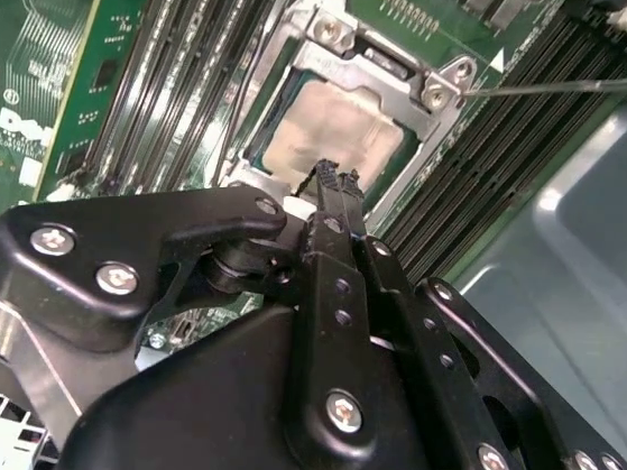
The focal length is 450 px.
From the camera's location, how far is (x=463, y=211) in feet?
0.633

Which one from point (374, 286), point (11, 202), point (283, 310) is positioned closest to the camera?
point (283, 310)

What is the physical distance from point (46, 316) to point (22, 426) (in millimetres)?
216

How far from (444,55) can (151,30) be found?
10.1 centimetres

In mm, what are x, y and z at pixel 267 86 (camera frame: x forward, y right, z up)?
(157, -16, 53)

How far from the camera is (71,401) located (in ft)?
0.196

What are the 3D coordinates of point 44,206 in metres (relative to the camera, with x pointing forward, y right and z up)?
(0.072, -0.045, 0.005)

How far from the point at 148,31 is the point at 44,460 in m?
0.214

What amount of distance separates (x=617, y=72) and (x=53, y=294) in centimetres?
19.3

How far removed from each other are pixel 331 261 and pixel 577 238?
12.1 centimetres

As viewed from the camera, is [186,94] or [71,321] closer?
[71,321]

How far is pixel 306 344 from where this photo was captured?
0.073m

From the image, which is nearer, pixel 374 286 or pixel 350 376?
pixel 350 376

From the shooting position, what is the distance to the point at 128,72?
14.8cm

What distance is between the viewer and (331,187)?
0.490 ft

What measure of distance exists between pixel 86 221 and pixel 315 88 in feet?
0.330

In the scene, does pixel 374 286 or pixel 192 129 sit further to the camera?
pixel 192 129

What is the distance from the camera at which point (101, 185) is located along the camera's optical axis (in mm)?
169

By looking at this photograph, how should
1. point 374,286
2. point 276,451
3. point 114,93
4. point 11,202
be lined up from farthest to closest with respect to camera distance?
point 11,202, point 114,93, point 374,286, point 276,451

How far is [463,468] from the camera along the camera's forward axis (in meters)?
0.065

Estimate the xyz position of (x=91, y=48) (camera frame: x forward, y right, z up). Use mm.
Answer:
(119, -62, 52)

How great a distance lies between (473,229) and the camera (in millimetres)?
199

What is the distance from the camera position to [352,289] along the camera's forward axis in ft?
0.309
